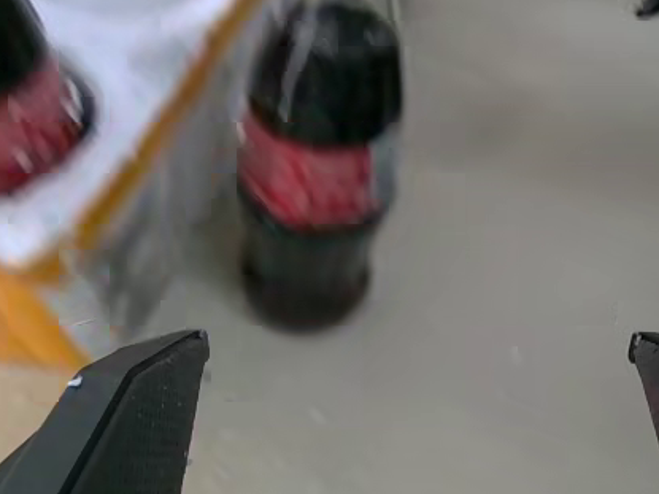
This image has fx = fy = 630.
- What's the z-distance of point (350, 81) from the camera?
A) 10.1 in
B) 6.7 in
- B) 6.7 in
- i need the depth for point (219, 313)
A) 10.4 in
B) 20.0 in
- A) 10.4 in
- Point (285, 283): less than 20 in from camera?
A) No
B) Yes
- B) Yes
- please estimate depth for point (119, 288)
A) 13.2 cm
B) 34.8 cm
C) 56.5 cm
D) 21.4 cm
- D) 21.4 cm
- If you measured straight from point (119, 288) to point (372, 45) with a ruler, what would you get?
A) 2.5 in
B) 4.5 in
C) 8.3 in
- B) 4.5 in
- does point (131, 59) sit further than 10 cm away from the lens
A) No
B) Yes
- B) Yes
